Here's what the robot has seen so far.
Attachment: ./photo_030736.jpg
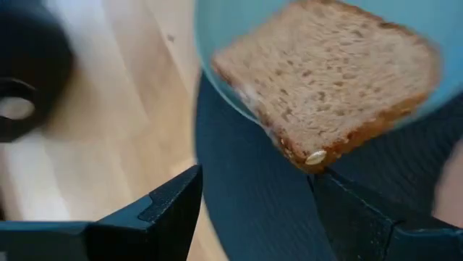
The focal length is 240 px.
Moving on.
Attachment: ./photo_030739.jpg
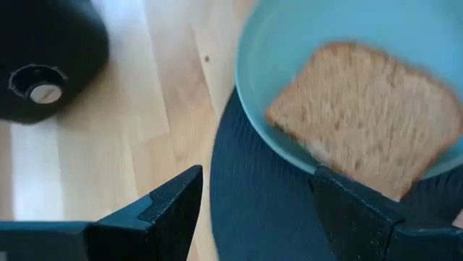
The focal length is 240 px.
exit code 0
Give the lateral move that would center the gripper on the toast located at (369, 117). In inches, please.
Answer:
Right 3.1 inches
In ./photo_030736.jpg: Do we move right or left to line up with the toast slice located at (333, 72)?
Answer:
Right
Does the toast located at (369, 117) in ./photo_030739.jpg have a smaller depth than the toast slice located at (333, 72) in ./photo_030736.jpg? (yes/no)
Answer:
No
